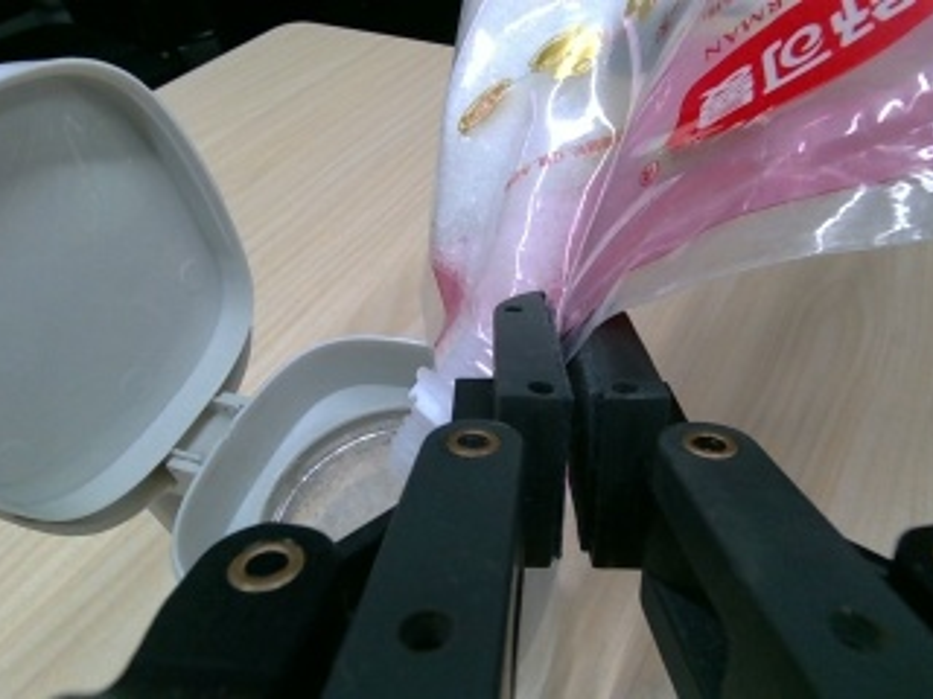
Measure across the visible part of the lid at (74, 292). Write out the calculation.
Physical size ~ 8.3 cm
Edge pixels: (74, 62), (74, 516)
Size in the image = 516 - 62 = 454 px
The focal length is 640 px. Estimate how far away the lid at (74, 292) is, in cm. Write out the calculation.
Distance from the camera = focal length * physical size / size in the image = 640 * 8.3 / 454 = 11.7 cm
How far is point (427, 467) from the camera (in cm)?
7.2
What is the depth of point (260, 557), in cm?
6.3
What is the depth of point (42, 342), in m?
0.12
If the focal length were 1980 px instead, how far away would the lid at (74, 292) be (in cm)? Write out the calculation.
Distance from the camera = focal length * physical size / size in the image = 1980 * 8.3 / 454 = 36.2 cm
